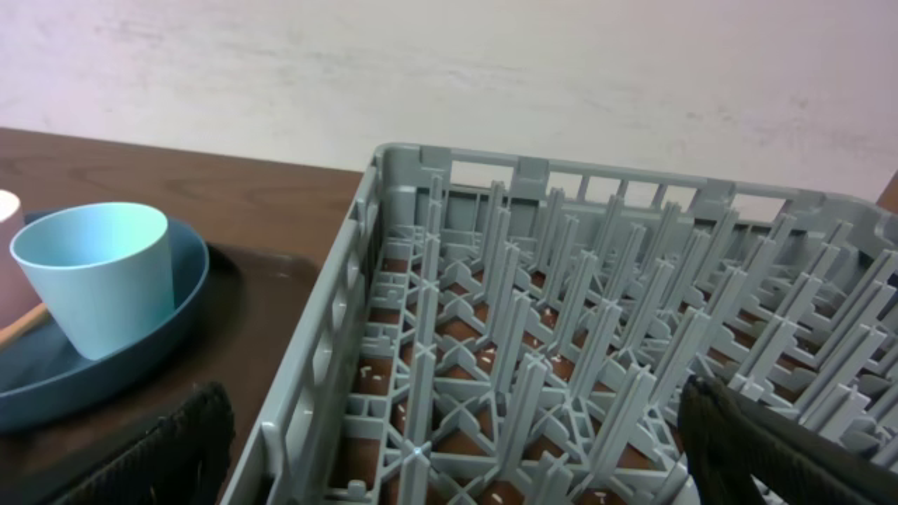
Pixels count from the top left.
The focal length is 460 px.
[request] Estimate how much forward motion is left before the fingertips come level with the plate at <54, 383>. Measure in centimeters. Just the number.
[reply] 10
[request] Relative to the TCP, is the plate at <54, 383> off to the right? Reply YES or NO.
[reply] NO
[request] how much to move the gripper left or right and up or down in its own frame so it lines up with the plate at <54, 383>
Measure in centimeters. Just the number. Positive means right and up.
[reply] -19, -8
